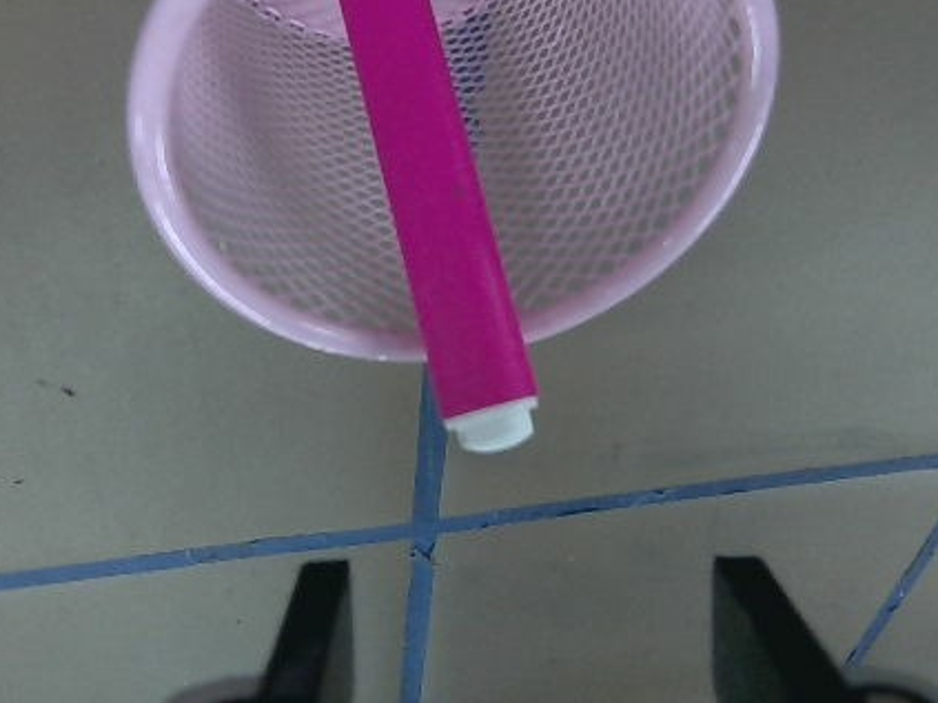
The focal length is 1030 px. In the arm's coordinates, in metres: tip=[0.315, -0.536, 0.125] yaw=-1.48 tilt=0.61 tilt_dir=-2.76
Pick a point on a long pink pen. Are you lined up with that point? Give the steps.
Long pink pen: pixel (422, 187)
Where the gripper would land if lowered vertically: (391, 138)
Offset right in the picture ~ -0.008 m (measured parallel to the ground, though from here the point appears right of the landing spot)
Offset up in the picture ~ 0.056 m (measured parallel to the ground, though from here the point appears below the landing spot)
Picture right, in the arm's axes = (cos(yaw), sin(yaw)) = (cos(-1.48), sin(-1.48)) = (0.091, -0.996)
Picture up, in the arm's axes = (-sin(yaw), cos(yaw)) = (0.996, 0.091)
Move = offset right * picture right + offset up * picture up = -0.008 * (0.091, -0.996) + 0.056 * (0.996, 0.091) = (0.055, 0.013) m
New position = tip + move = (0.315, -0.536) + (0.055, 0.013) = (0.370, -0.523) m
Distance to move = sqrt(0.055**2 + 0.013**2) = 0.057 m
Lined up (within 0.02 m)? 0.057 >= 0.02, so no
